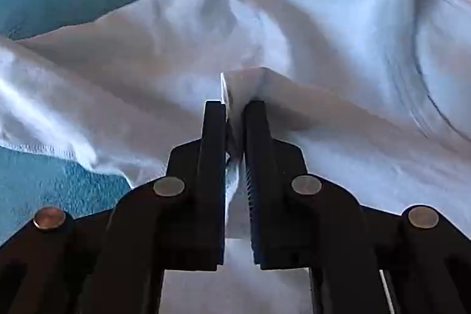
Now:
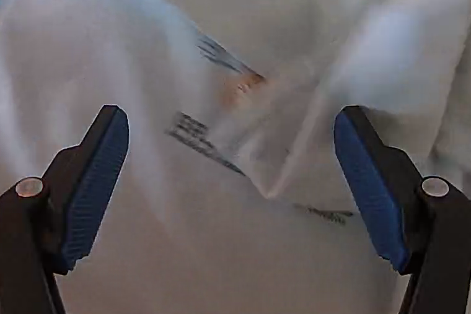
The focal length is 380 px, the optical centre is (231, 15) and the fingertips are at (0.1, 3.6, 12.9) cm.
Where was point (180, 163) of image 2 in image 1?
out of view
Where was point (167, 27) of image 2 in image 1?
[274, 299]
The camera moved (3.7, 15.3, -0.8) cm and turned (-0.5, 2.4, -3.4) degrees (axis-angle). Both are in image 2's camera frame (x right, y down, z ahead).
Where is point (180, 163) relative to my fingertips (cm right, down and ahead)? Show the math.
In image 1: out of view, so can't triangulate
Estimated depth ~ 16.0 cm
Right of the camera ~ -2.3 cm
Down from the camera ~ 6.7 cm
From the fingertips = (right, down, depth) - fingertips = (-2.3, 6.7, 16.0) - (0.1, 3.6, 12.9) = (-2.4, 3.1, 3.1) cm
Is that point where the fingertips would close? no
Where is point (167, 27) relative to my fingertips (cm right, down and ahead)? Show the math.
In image 1: (274, 299)
Lens distortion: too large to triangulate
Estimated depth ~ 17.8 cm
Right of the camera = (x - centre x) * depth / focal length = (167 - 231) * 17.8 / 380 = -3.0 cm
Down from the camera = (y - centre y) * depth / focal length = (27 - 15) * 17.8 / 380 = 0.6 cm
From the fingertips = (right, down, depth) - fingertips = (-3.0, 0.6, 17.8) - (0.1, 3.6, 12.9) = (-3.1, -3.0, 4.9) cm
Is that point where the fingertips would close? no
